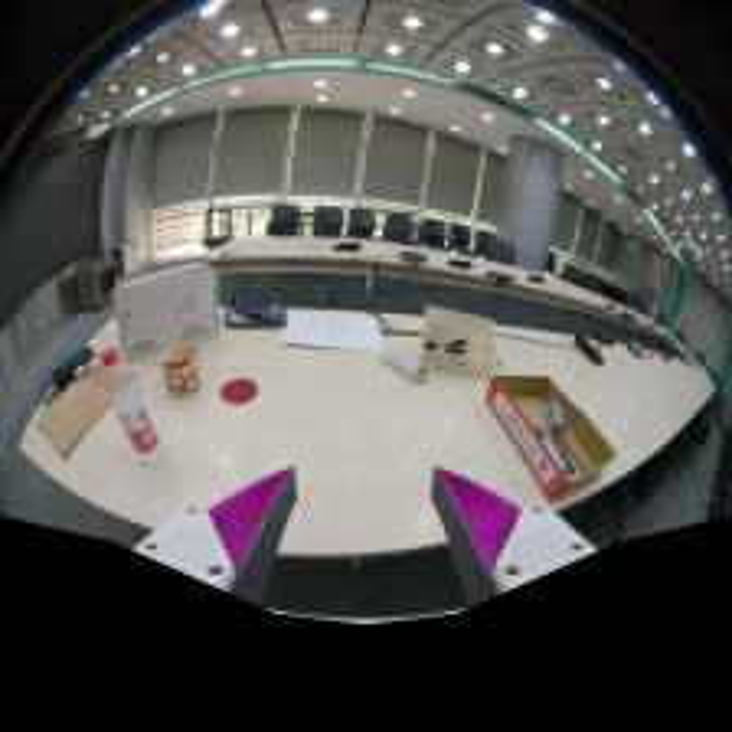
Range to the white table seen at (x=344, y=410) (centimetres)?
I'd say 60.3 centimetres.
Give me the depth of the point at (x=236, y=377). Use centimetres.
The depth is 64.3 centimetres.
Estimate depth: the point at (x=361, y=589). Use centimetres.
Around 96.2 centimetres.
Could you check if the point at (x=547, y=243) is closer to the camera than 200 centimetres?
no
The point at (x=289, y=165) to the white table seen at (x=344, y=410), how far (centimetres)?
It comes to 517.9 centimetres.
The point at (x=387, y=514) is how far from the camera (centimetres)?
The depth is 40.3 centimetres.
